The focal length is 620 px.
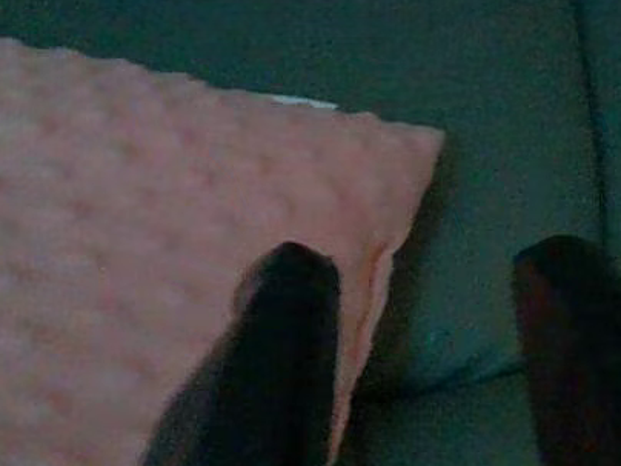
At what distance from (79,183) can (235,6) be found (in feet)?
0.631

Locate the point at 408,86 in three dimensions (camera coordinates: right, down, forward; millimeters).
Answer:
(50, -74, 310)

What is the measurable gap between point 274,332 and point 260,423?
12 mm

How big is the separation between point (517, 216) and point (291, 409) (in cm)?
21.4

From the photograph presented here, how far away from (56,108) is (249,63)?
0.120m

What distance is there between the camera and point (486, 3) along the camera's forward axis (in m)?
0.347

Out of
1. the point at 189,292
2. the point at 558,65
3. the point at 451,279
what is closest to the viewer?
the point at 189,292

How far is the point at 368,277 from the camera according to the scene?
8.51 inches

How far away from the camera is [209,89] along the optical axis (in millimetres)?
255

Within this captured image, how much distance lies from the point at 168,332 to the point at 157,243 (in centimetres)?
3.5

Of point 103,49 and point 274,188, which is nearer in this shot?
point 274,188

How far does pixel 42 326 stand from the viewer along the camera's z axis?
177mm

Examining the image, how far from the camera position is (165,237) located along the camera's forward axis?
20.3 centimetres

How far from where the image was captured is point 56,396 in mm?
161

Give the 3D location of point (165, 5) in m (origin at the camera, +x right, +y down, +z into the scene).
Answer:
(-0.084, -0.134, 0.373)

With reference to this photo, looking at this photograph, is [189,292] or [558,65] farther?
[558,65]

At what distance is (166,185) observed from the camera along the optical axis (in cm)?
21.7

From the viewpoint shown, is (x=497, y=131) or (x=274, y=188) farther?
(x=497, y=131)

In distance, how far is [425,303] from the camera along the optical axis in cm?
24.2

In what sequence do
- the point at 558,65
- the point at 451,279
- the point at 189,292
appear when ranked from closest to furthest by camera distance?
1. the point at 189,292
2. the point at 451,279
3. the point at 558,65

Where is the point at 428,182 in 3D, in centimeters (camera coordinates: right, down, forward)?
(4.9, -2.1, 25.3)

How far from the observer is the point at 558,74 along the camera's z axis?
1.011 feet
